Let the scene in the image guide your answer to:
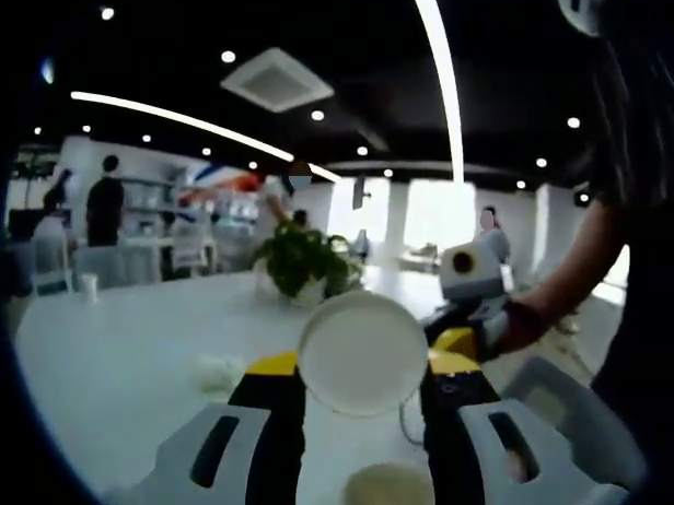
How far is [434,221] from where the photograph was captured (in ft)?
16.47

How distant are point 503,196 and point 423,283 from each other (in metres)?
4.59

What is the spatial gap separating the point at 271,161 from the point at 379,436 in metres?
6.23

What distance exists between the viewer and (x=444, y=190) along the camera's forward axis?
16.236 ft

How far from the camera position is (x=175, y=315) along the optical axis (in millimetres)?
577

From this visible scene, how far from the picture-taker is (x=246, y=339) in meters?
0.54

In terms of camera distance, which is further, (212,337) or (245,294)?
(245,294)

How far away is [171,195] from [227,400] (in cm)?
500.6

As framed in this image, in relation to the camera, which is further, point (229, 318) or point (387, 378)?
point (229, 318)

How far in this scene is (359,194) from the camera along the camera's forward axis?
87.67 inches

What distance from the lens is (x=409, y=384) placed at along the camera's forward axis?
0.08m

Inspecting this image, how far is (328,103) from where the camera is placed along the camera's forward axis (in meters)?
2.93

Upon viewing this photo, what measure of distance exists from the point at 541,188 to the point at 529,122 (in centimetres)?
228.7

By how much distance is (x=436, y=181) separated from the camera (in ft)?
16.52

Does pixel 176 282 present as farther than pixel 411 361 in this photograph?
Yes

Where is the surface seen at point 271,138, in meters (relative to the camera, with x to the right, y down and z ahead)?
(-1.394, -2.361, 4.308)

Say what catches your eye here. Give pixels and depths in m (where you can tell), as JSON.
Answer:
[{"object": "potted plant", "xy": [303, 265], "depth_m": 0.758}, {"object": "white paper cup", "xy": [363, 351], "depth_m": 0.087}, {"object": "table", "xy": [115, 357]}]

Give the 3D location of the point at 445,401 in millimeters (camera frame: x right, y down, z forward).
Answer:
(34, 49, 59)
